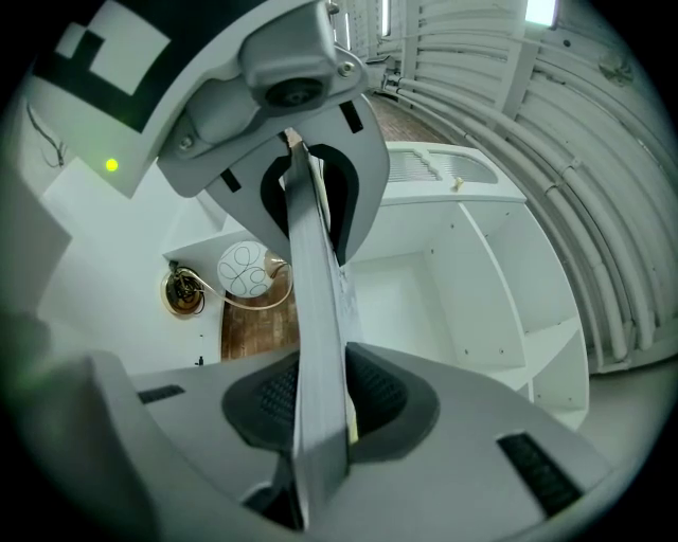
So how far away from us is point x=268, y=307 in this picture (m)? 0.549 m
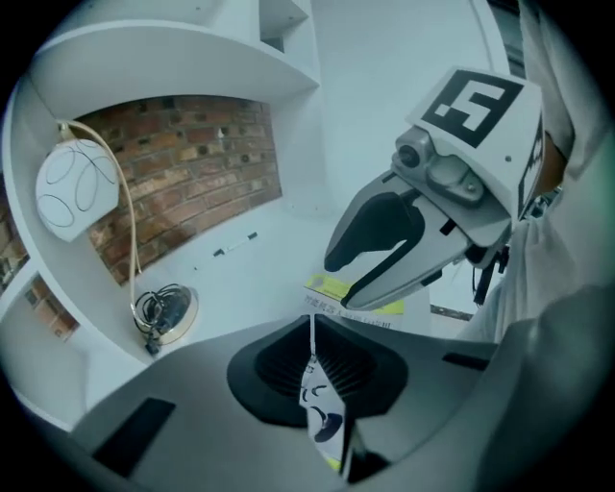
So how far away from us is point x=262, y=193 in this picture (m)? 0.645 m
